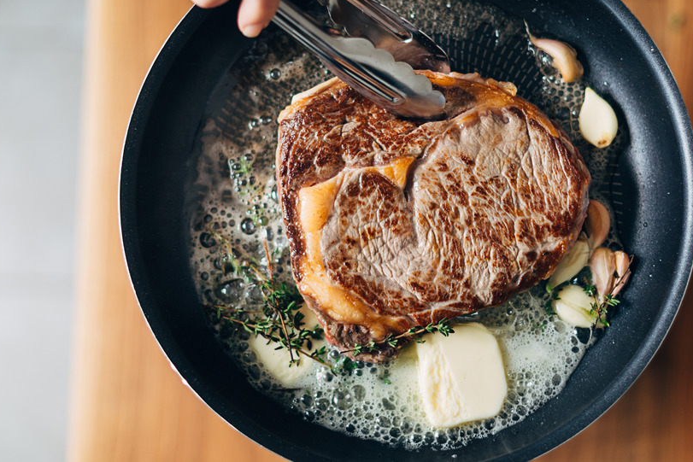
Estimate how far from the lens the seared steak is.
Answer: about 0.334 metres
Work out how far the thyme sprig at (291, 320) is from the camera's viewpoint.
Answer: about 0.355 metres
What's the grasp width for the peeled garlic clove at (597, 119)?
Answer: about 0.019 metres
